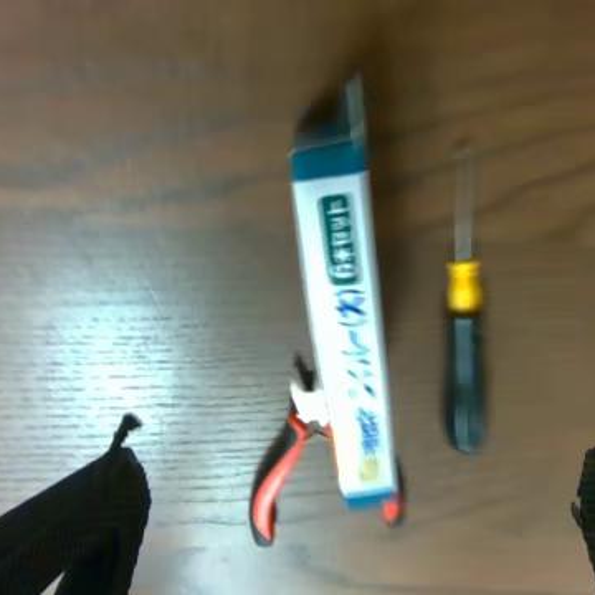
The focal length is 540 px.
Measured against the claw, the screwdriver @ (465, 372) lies right.
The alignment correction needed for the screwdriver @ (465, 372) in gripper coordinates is 2 in to the right and 3 in down.
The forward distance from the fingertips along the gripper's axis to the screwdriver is 6 in.
